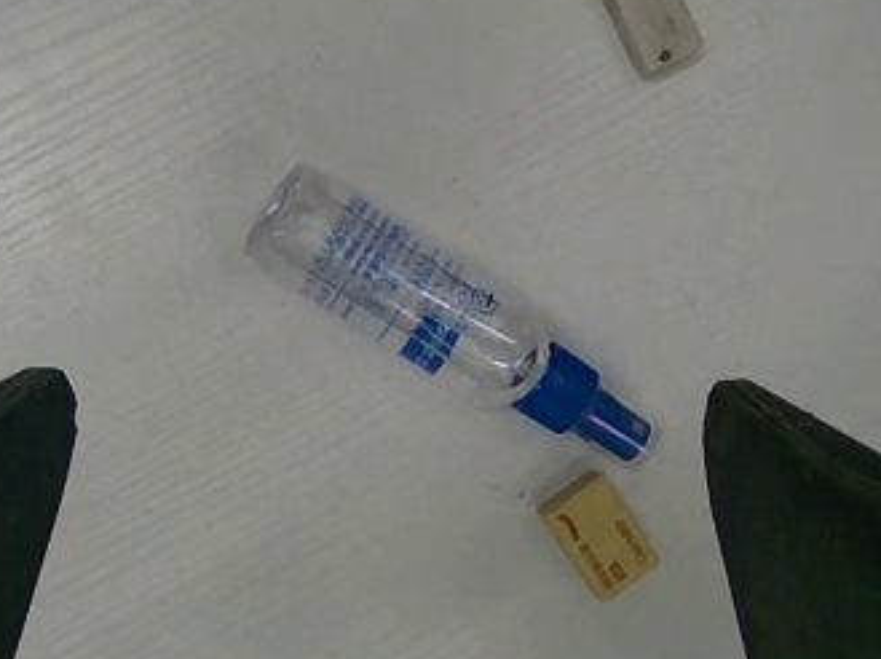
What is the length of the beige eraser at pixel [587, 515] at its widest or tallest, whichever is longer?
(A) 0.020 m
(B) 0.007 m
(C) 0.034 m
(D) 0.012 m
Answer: C
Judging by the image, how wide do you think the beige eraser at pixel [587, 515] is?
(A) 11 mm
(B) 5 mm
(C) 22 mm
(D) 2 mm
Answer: C
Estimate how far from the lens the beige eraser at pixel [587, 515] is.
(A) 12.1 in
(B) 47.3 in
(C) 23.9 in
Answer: A
